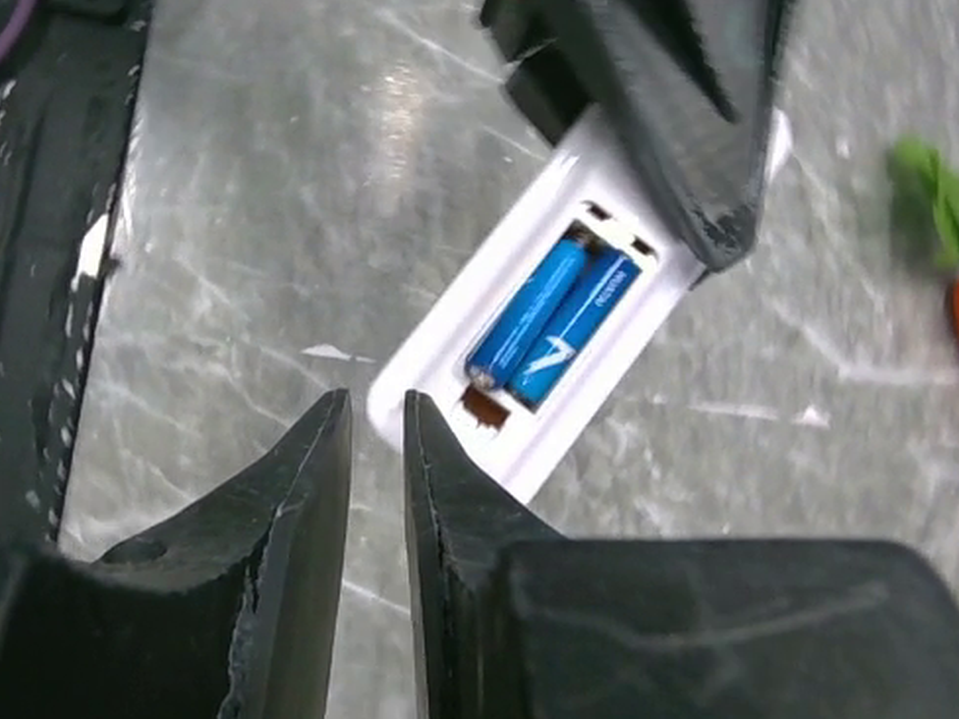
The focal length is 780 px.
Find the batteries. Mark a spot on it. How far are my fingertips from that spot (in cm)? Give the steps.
Where the fingertips would meet: pixel (374, 414), depth ≈ 14.9 cm
Batteries: pixel (555, 321), depth ≈ 18.8 cm
Forward = object depth - fingertip depth = 18.8 - 14.9 = 3.9 cm
Right of the fingertips ≈ 4.3 cm
Down from the fingertips ≈ -1.8 cm
Distance = √(forward² + right² + down²) = √(3.9² + 4.3² + (-1.8)²) = 6.1 cm
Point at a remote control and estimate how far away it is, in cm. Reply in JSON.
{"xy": [437, 366], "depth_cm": 18.6}
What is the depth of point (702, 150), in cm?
18.2
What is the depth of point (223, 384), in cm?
39.4
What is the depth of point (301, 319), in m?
0.407
